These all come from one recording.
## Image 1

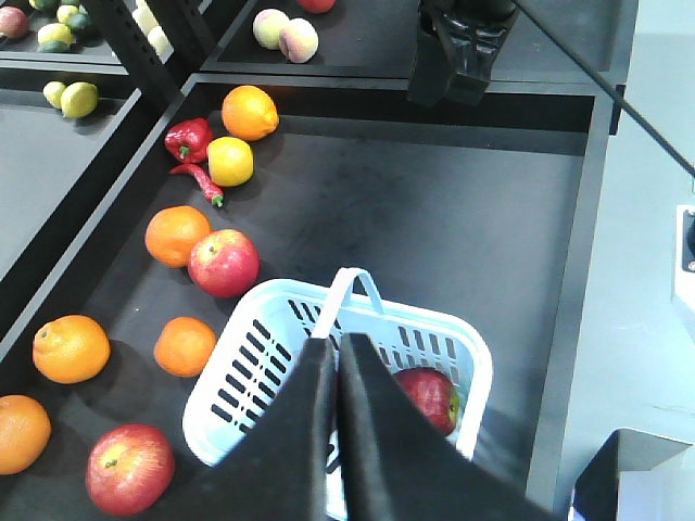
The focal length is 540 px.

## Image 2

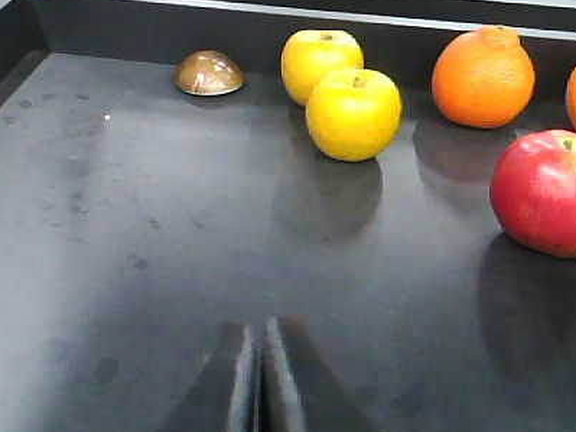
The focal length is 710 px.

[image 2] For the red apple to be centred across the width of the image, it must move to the left.
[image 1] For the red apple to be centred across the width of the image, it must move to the right.
